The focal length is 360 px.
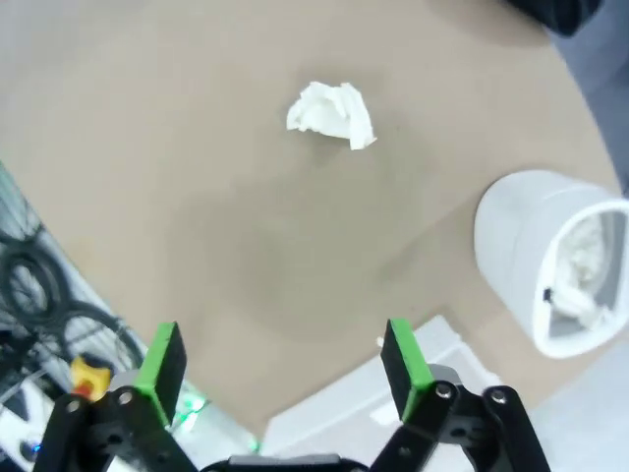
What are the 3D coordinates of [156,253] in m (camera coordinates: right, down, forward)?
(-0.175, 0.009, 0.372)

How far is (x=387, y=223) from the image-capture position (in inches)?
13.79

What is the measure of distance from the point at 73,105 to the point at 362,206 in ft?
1.122

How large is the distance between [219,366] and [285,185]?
242 millimetres

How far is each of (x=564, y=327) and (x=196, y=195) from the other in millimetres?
380

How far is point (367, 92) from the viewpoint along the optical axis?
30.9cm

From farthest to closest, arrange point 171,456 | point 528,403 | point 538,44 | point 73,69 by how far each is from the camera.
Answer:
point 528,403
point 73,69
point 538,44
point 171,456

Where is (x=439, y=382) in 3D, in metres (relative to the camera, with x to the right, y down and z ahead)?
(0.038, 0.041, 0.098)

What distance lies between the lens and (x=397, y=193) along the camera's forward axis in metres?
0.340

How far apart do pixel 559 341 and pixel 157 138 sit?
1.391ft

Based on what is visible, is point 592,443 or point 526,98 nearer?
point 526,98

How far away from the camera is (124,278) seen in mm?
385

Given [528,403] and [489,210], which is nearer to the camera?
[489,210]

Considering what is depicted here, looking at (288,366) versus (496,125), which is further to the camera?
(288,366)

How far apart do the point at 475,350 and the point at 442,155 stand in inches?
9.53

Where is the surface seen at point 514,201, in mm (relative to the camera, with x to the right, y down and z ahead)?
(176, -38, 280)

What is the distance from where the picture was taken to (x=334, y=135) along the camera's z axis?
0.308m

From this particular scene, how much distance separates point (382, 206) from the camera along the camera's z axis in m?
0.345

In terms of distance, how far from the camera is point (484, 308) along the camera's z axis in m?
0.380

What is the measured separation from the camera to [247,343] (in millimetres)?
407

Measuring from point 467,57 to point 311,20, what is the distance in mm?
153

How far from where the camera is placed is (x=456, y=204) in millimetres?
340

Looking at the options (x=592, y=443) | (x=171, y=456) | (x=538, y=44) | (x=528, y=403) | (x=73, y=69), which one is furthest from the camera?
(x=592, y=443)
